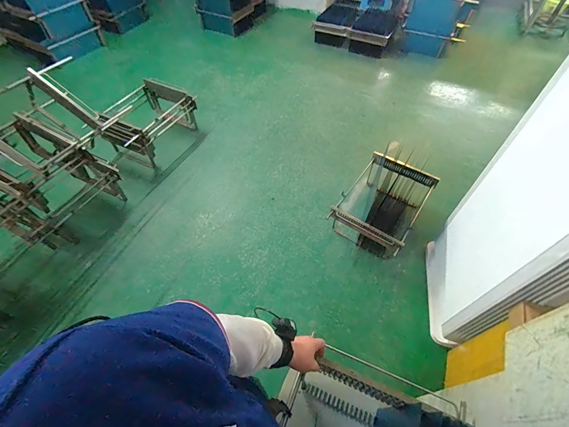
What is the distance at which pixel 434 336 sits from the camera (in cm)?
139.6

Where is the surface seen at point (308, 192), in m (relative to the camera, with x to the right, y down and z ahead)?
(0.164, -0.146, 2.000)

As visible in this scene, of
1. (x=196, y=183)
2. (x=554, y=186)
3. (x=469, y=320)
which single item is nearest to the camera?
(x=554, y=186)

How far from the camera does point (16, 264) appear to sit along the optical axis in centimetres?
158.5

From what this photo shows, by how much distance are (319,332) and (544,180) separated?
108.3 centimetres

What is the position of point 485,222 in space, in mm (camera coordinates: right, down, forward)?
(846, 39, 1243)

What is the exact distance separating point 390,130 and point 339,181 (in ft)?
2.420

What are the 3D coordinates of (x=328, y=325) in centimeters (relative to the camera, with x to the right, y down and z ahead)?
(21.6, 55.4, 145.7)

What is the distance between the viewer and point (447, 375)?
1.260 m

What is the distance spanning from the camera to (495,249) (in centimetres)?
120.2

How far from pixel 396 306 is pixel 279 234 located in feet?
2.461

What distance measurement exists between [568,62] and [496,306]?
0.797 m

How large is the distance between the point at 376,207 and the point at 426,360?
75.6 cm

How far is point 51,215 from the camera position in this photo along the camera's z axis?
163.4 cm

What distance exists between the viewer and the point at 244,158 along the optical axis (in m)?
2.120

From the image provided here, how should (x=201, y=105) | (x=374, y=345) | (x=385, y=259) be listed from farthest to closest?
(x=201, y=105) → (x=385, y=259) → (x=374, y=345)

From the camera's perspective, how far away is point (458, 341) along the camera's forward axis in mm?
1260

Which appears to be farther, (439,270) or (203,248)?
(203,248)

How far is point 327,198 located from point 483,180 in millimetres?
908

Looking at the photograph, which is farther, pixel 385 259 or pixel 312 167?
pixel 312 167

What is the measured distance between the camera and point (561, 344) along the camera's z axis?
517mm

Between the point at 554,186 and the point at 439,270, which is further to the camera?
the point at 439,270

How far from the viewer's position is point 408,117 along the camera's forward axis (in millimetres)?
2510
